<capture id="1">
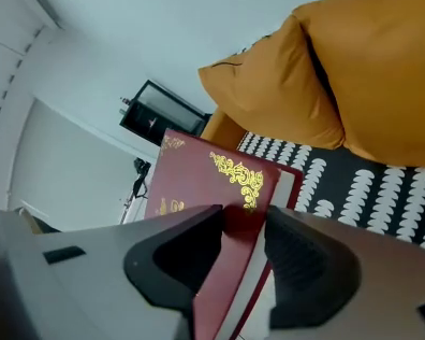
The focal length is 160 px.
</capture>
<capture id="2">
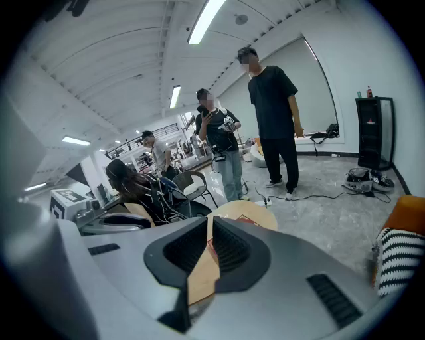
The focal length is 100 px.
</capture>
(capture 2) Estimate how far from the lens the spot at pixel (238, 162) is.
1303 mm
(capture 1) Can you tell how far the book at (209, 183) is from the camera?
128 mm
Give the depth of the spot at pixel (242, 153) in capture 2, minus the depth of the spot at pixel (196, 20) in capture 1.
2552 mm
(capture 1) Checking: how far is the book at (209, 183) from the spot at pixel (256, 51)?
305 mm
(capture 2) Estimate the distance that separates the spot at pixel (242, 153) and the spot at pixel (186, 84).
2875 mm
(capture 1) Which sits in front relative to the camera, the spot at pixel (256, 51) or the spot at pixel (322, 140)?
The spot at pixel (256, 51)
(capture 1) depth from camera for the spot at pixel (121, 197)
2695 mm
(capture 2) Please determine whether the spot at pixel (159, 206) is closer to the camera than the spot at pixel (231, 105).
Yes
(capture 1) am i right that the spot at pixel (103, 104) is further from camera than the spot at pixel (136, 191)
No
